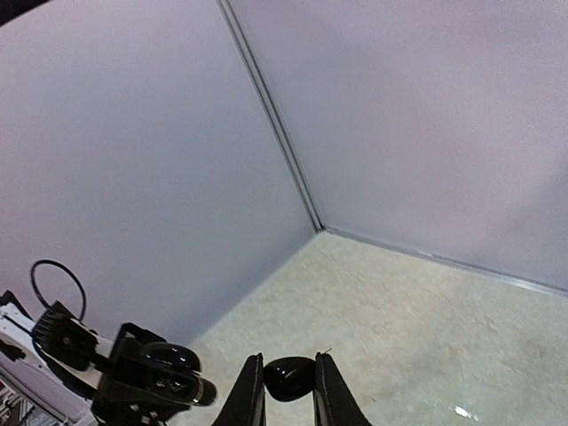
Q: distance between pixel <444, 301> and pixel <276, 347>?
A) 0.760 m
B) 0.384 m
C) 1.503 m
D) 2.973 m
B
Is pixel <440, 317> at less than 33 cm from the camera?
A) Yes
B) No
B
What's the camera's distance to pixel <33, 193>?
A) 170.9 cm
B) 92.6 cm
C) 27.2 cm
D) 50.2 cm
D
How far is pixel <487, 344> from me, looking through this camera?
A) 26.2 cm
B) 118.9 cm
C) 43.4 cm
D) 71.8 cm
C
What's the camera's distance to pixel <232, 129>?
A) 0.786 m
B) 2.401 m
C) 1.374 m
A
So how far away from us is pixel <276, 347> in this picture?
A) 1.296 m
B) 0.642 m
B
